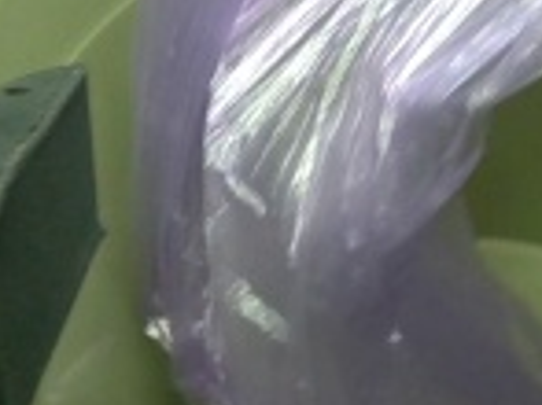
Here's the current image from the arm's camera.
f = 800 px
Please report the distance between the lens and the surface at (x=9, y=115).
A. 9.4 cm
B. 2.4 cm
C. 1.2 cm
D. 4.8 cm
A
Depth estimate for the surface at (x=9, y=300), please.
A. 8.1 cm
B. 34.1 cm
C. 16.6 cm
A
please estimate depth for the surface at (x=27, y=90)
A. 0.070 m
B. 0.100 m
B
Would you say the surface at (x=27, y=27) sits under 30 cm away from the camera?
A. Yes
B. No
A
